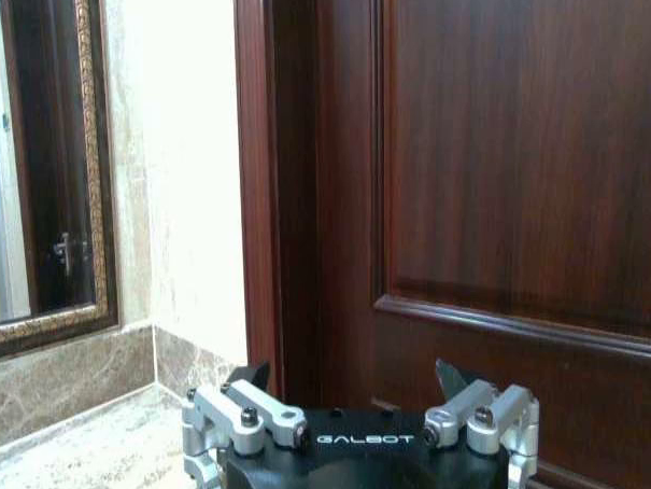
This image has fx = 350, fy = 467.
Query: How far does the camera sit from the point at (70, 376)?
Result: Approximately 0.748 meters.
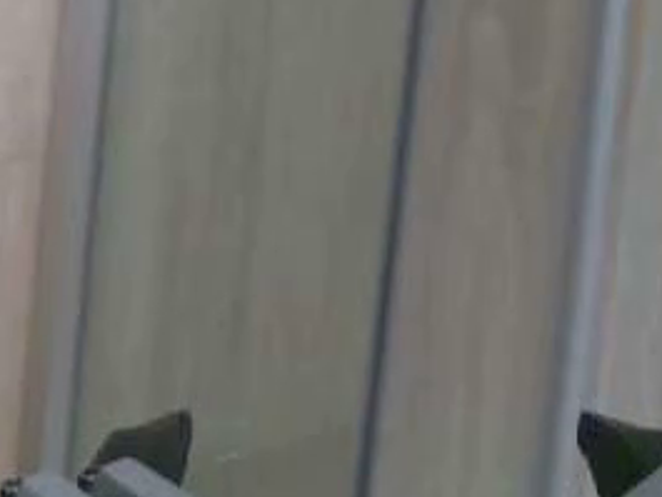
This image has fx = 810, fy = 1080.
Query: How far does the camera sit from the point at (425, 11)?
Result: Approximately 0.389 meters.
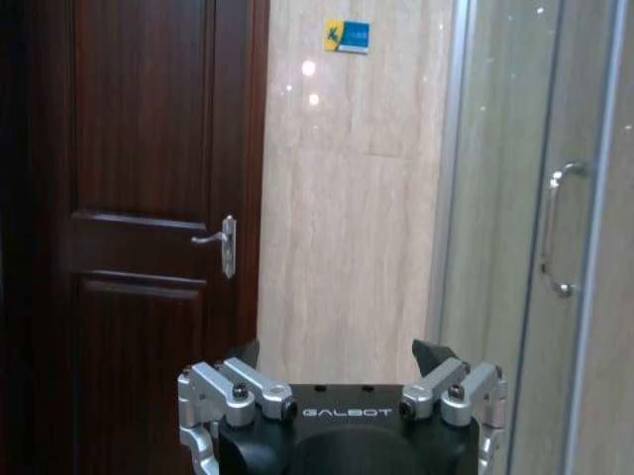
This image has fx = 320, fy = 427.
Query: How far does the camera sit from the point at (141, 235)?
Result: Approximately 1.048 meters.
